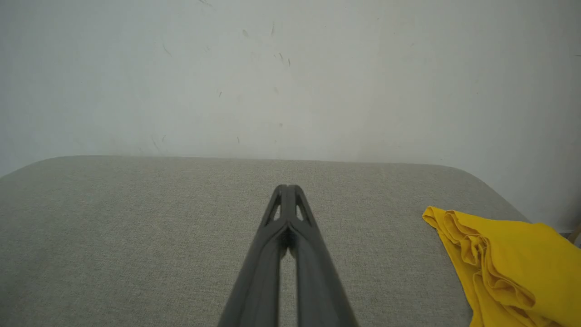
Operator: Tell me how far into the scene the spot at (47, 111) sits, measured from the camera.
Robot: About 67.7 cm.
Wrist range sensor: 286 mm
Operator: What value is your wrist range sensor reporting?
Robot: 286 mm
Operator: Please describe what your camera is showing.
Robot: Your gripper points out over a grey, fabric-like surface with a bunched yellow cloth on the right and a pale, scuffed wall behind.
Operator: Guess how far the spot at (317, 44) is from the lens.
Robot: About 50.1 cm.
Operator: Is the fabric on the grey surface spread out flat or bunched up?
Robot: Bunched up in folds
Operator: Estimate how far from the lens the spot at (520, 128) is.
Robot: About 52.8 cm.
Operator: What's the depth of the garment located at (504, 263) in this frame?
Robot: About 20.3 cm.
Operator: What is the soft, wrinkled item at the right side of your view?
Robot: It is a piece of yellow cloth, possibly a garment.
